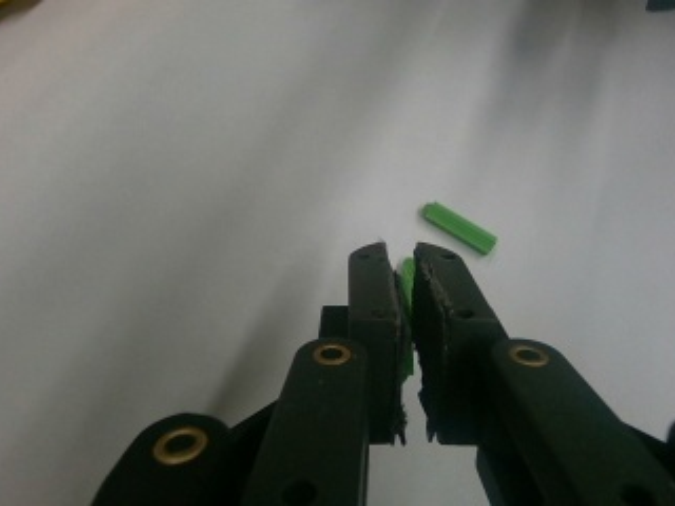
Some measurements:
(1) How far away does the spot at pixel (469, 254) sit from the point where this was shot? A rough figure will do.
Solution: 6 inches
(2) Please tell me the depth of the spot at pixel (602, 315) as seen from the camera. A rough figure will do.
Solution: 6 inches
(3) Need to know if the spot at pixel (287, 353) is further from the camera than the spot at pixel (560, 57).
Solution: no
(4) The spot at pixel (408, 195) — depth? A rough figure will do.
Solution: 6 inches
